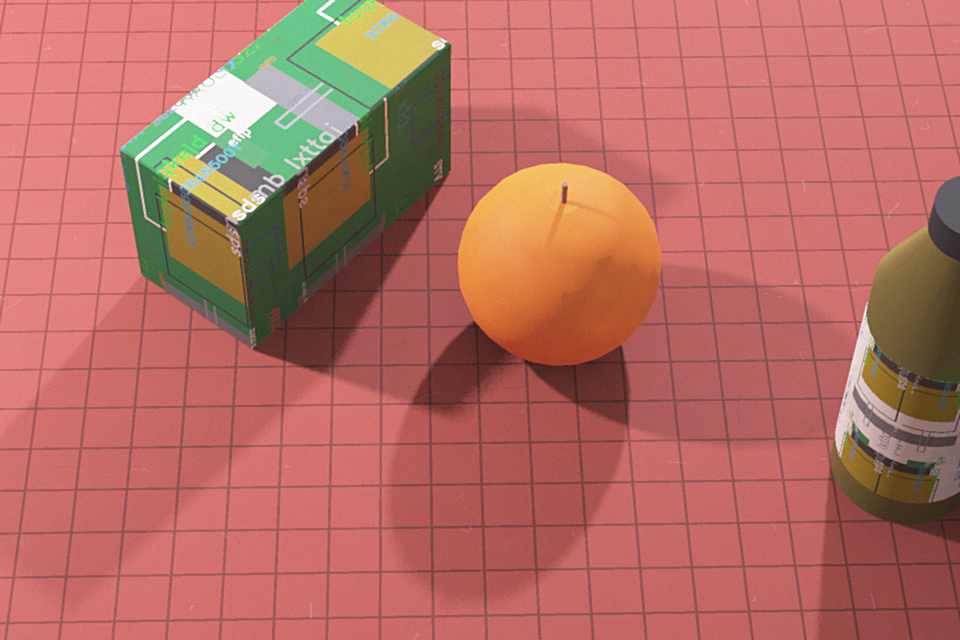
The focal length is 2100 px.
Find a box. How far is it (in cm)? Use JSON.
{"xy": [289, 161], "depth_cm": 83.6}
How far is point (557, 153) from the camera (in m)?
0.95
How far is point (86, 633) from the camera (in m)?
0.79
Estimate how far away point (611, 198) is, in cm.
83.4
